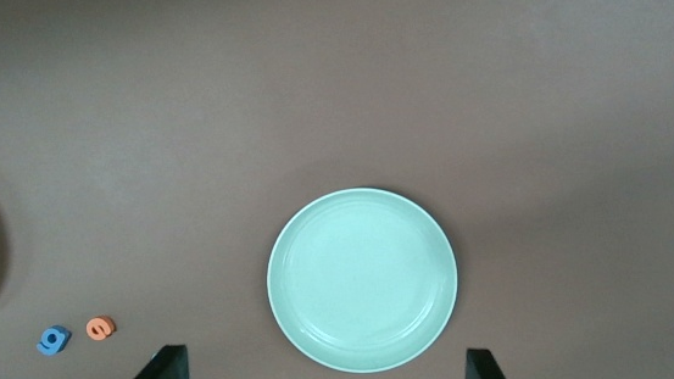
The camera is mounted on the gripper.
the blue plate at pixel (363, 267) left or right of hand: Right.
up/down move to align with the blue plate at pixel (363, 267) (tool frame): 7 cm down.
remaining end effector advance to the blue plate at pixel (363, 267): 34 cm.
